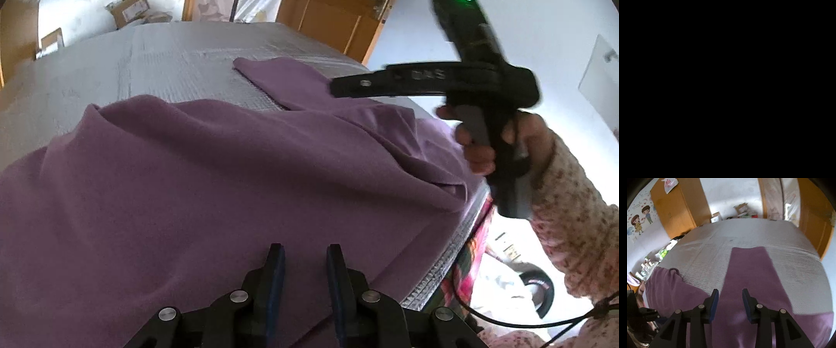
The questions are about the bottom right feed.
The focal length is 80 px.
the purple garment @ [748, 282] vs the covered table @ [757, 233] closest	purple garment
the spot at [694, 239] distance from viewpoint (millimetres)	435
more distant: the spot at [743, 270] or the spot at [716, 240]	spot at [716, 240]
